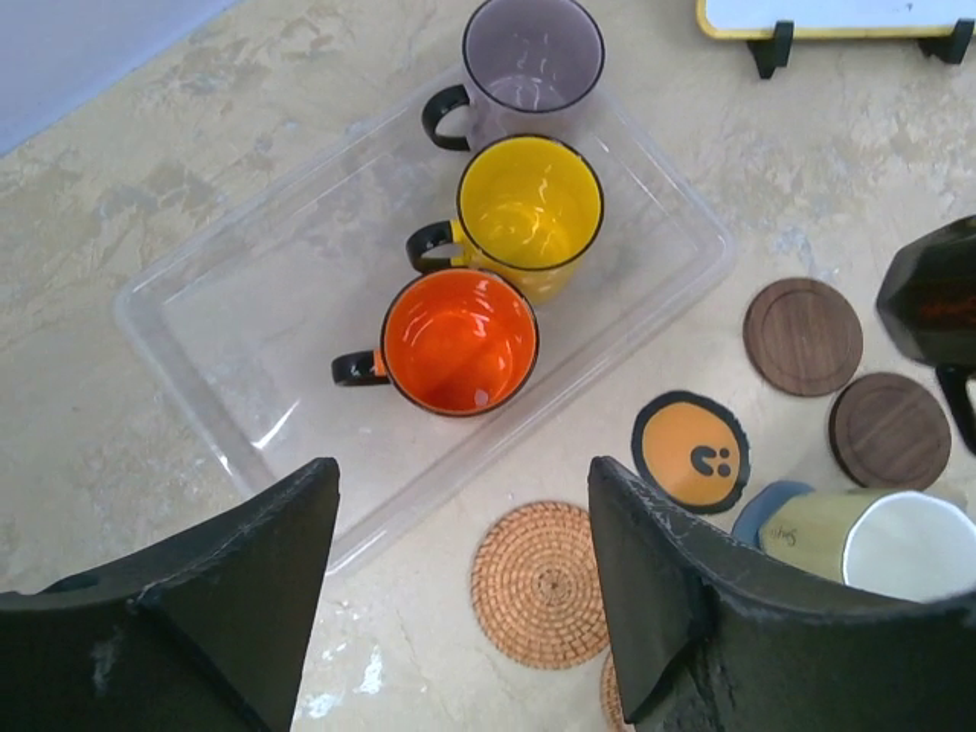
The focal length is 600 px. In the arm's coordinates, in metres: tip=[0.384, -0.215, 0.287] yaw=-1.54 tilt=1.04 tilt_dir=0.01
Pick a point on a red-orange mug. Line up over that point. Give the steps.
Red-orange mug: at (459, 336)
Where the gripper would land: (468, 489)
Error right in the picture: about -0.007 m
Error up in the picture: about 0.102 m
Picture right, in the arm's axes = (cos(yaw), sin(yaw)) = (cos(-1.54), sin(-1.54)) = (0.031, -1.000)
Picture up, in the arm's axes = (-sin(yaw), cos(yaw)) = (1.000, 0.031)
Move = error right * picture right + error up * picture up = -0.007 * (0.031, -1.000) + 0.102 * (1.000, 0.031) = (0.102, 0.010) m
Goal = tip + move = (0.384, -0.215) + (0.102, 0.010) = (0.486, -0.205) m
Distance to move = sqrt(0.102^2 + 0.010^2) = 0.102 m
Lined up to begin with (within 0.02 m)? 0.102 >= 0.02, so no
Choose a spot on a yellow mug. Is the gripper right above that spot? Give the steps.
Yellow mug: at (529, 194)
Where the gripper would land: (468, 489)
Error right in the picture: about 0.041 m
Error up in the picture: about 0.200 m
Picture right, in the arm's axes = (cos(yaw), sin(yaw)) = (cos(-1.54), sin(-1.54)) = (0.031, -1.000)
Picture up, in the arm's axes = (-sin(yaw), cos(yaw)) = (1.000, 0.031)
Move = error right * picture right + error up * picture up = 0.041 * (0.031, -1.000) + 0.200 * (1.000, 0.031) = (0.201, -0.035) m
Goal = tip + move = (0.384, -0.215) + (0.201, -0.035) = (0.585, -0.250) m
Distance to move = sqrt(0.201^2 + (-0.035)^2) = 0.204 m
Lined up (within 0.02 m)? 0.204 >= 0.02, so no
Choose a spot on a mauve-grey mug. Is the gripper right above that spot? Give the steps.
Mauve-grey mug: at (534, 54)
Where the gripper would land: (468, 489)
Error right in the picture: about 0.044 m
Error up in the picture: about 0.302 m
Picture right, in the arm's axes = (cos(yaw), sin(yaw)) = (cos(-1.54), sin(-1.54)) = (0.031, -1.000)
Picture up, in the arm's axes = (-sin(yaw), cos(yaw)) = (1.000, 0.031)
Move = error right * picture right + error up * picture up = 0.044 * (0.031, -1.000) + 0.302 * (1.000, 0.031) = (0.303, -0.035) m
Goal = tip + move = (0.384, -0.215) + (0.303, -0.035) = (0.687, -0.250) m
Distance to move = sqrt(0.303^2 + (-0.035)^2) = 0.305 m
Lined up (within 0.02 m)? 0.305 >= 0.02, so no
